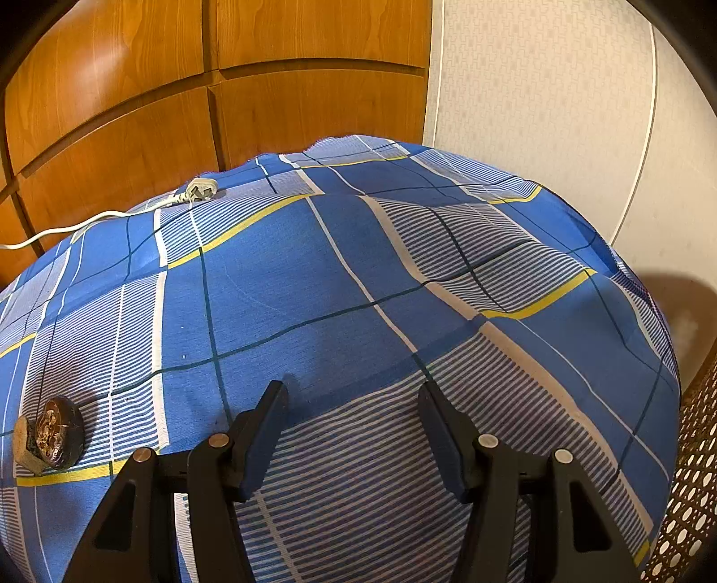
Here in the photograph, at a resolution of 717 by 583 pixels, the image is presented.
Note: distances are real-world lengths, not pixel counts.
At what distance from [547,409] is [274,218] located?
0.677ft

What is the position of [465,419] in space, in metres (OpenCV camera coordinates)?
(0.038, 0.036, 0.083)

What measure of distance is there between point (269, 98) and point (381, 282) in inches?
13.99

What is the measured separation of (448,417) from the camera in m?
0.08

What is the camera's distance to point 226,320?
0.489 feet

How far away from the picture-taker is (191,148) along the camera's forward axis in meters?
0.30

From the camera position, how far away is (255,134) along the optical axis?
0.34m

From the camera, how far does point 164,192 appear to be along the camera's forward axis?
0.32 metres

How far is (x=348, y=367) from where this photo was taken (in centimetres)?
13.0

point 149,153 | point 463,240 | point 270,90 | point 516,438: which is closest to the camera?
point 516,438

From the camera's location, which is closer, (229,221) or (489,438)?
(489,438)

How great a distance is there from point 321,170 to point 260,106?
16.0cm

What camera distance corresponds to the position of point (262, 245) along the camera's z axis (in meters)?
0.19

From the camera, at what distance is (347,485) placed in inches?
3.61

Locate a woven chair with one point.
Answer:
(690, 493)

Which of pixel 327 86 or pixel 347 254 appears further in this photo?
pixel 327 86

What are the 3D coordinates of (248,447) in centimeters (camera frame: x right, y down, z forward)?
(-3.1, 4.0, 7.1)

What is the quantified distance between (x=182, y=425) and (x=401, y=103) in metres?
0.57
